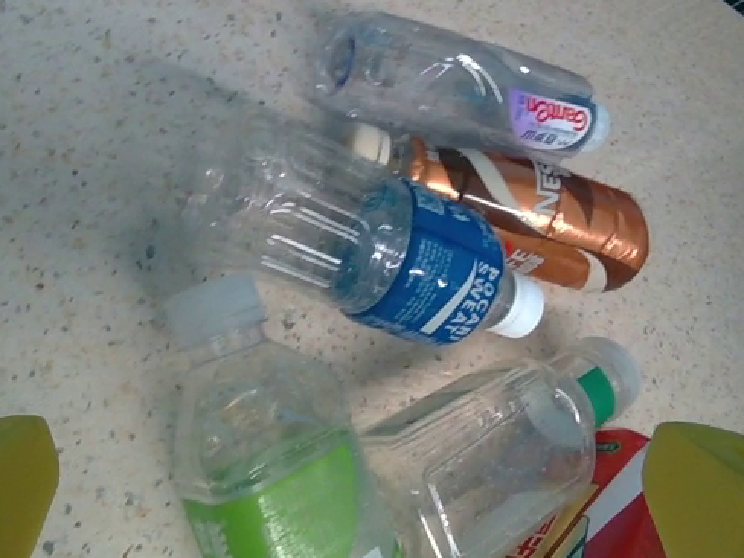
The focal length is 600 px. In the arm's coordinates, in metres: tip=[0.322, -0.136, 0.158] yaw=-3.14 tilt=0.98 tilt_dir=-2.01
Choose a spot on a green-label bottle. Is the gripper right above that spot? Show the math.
Green-label bottle: at (272, 462)
Spot straight below the gripper: (130, 457)
Gap right in the picture ≈ 0.029 m
Gap up in the picture ≈ -0.001 m
Picture right, in the arm's axes = (cos(yaw), sin(yaw)) = (cos(-3.14), sin(-3.14)) = (-1.000, -0.002)
Picture up, in the arm's axes = (-sin(yaw), cos(yaw)) = (0.002, -1.000)
Move = gap right × picture right + gap up × picture up = 0.029 × (-1.000, -0.002) + (-0.001) × (0.002, -1.000) = (-0.029, 0.001) m
Target = tip + move = (0.322, -0.136) + (-0.029, 0.001) = (0.293, -0.135) m
Length of the move = √((-0.029)² + 0.001²) = 0.029 m
Lined up (within 0.02 m)? 0.029 ≥ 0.02, so no
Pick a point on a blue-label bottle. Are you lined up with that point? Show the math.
Blue-label bottle: at (416, 264)
Spot straight below the gripper: (130, 457)
Gap right in the picture ≈ 0.080 m
Gap up in the picture ≈ 0.069 m
Picture right, in the arm's axes = (cos(yaw), sin(yaw)) = (cos(-3.14), sin(-3.14)) = (-1.000, -0.002)
Picture up, in the arm's axes = (-sin(yaw), cos(yaw)) = (0.002, -1.000)
Move = gap right × picture right + gap up × picture up = 0.080 × (-1.000, -0.002) + 0.069 × (0.002, -1.000) = (-0.080, -0.069) m
Target = tip + move = (0.322, -0.136) + (-0.080, -0.069) = (0.242, -0.205) m
Length of the move = √((-0.080)² + (-0.069)²) = 0.106 m
Lined up (within 0.02 m)? 0.106 ≥ 0.02, so no
